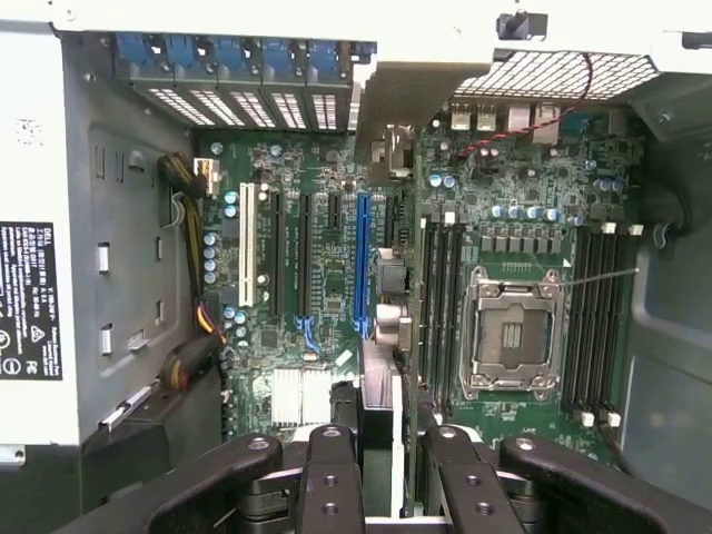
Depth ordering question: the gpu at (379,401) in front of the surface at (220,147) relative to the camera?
Yep
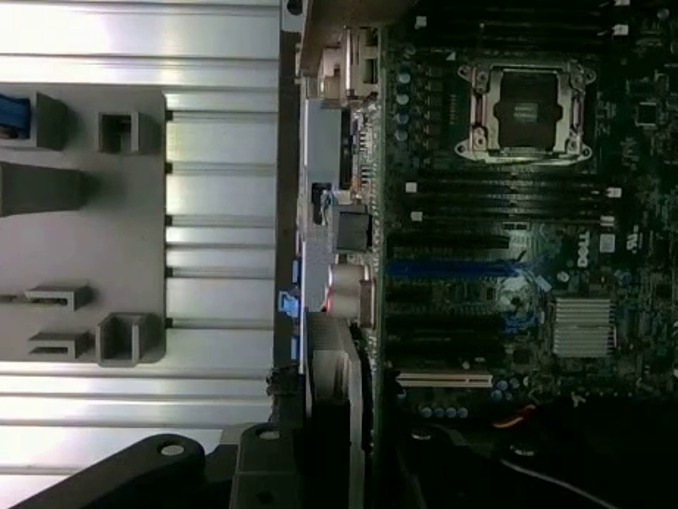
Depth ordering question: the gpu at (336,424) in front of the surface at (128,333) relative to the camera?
Yep
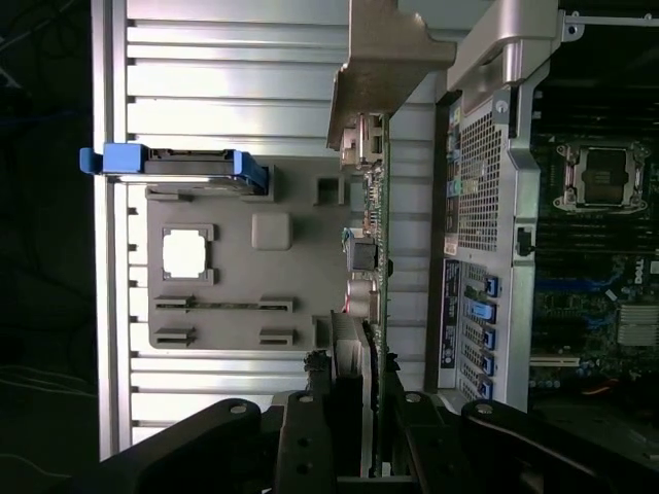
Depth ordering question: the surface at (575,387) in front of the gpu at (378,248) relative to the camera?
Nope
